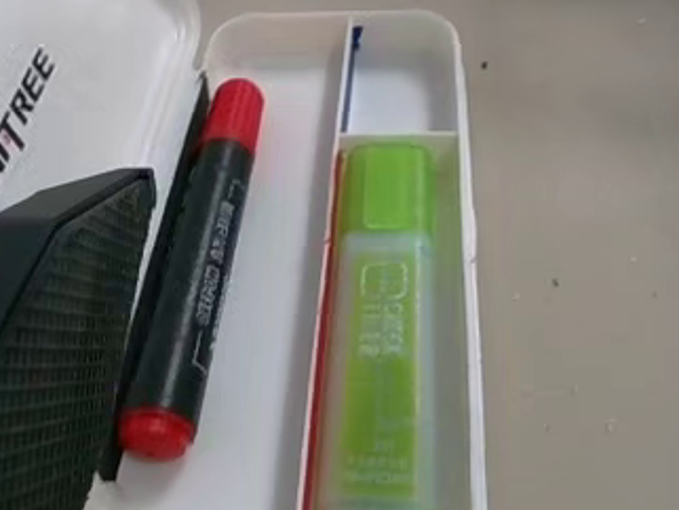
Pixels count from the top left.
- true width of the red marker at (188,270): 15 millimetres
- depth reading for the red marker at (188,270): 201 millimetres
